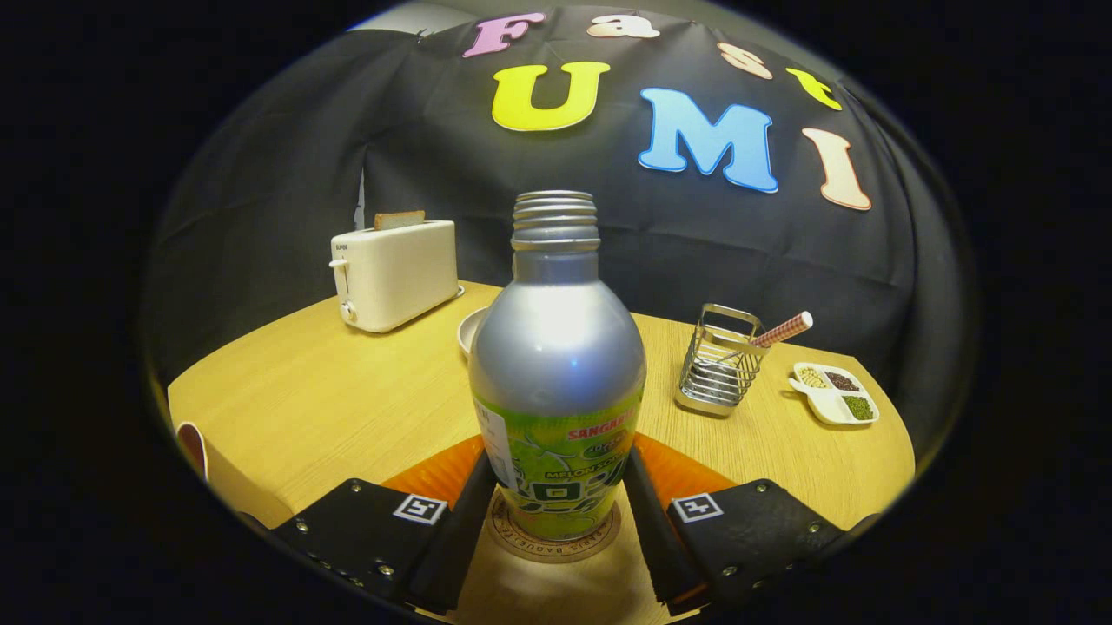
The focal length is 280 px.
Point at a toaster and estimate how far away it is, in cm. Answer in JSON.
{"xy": [395, 273], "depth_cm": 35.9}
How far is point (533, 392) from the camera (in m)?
0.075
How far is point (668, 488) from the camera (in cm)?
8.4
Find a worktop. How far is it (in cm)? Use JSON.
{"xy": [331, 399], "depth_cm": 21.7}
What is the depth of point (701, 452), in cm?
19.7
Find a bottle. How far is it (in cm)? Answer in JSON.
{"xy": [556, 364], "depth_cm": 7.5}
